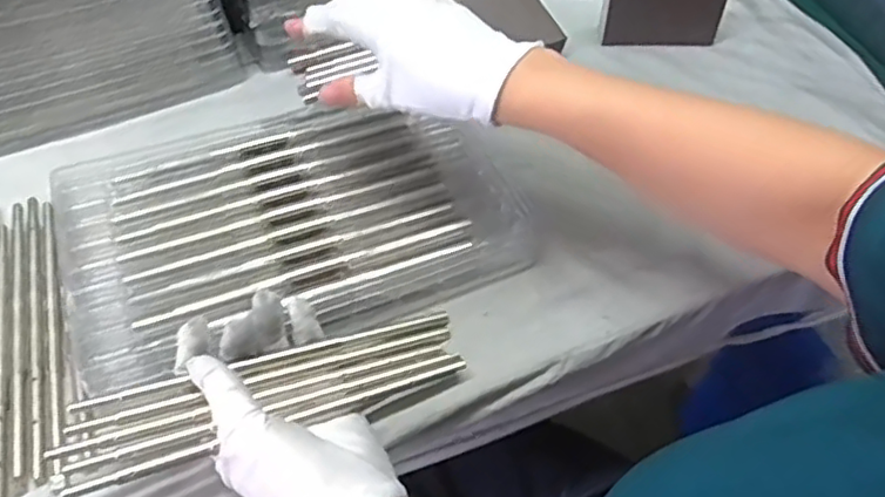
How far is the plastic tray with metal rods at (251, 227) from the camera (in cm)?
47.5
